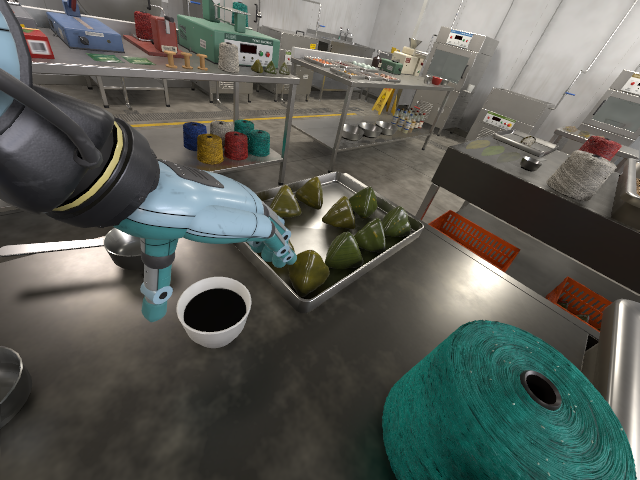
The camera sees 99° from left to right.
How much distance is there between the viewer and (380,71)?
314.2cm

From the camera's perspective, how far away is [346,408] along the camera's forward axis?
0.344 m

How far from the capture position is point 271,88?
4220 mm

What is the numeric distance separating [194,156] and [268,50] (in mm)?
864

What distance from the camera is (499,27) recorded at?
4200mm

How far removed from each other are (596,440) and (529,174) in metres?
1.392

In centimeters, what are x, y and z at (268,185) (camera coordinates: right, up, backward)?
(-43.3, 45.8, -229.4)

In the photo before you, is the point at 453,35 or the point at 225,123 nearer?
the point at 225,123

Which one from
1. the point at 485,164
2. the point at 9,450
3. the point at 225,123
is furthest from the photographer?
the point at 225,123

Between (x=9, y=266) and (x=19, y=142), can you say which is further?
(x=9, y=266)

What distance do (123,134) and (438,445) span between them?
1.098ft

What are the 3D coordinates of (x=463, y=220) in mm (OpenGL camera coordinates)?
(933, 127, -1775)

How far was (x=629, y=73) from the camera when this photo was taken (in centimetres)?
309.3

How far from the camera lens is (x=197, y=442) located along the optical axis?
0.948 feet

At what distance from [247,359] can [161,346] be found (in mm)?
112

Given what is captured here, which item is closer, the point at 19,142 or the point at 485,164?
the point at 19,142

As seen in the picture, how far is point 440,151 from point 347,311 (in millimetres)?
4241

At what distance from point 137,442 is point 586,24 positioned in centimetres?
580.4

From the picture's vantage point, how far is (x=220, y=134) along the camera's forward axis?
204.5cm

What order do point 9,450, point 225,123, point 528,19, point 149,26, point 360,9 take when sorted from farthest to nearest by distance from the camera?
1. point 360,9
2. point 528,19
3. point 225,123
4. point 149,26
5. point 9,450

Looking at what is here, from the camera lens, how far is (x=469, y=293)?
557 mm

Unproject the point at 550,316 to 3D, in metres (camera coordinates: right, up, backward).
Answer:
(0.467, -0.155, -0.553)

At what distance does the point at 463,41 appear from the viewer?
157.76 inches
